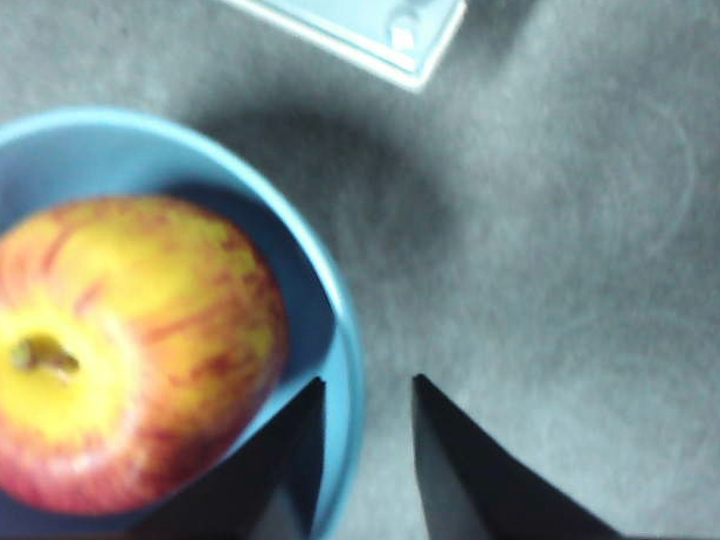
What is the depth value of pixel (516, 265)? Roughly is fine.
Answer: ~15 cm
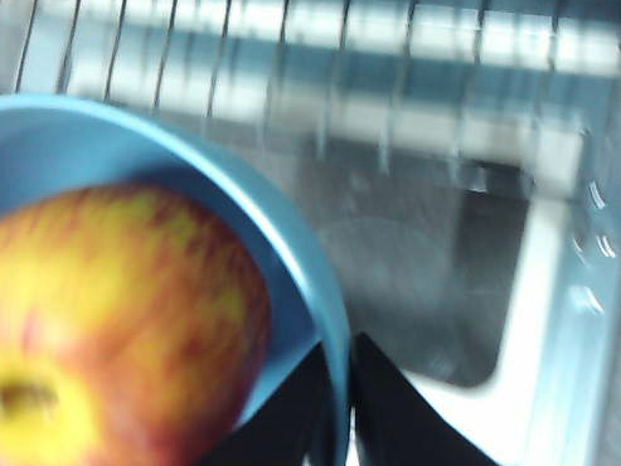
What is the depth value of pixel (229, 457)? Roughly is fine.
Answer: ~8 cm
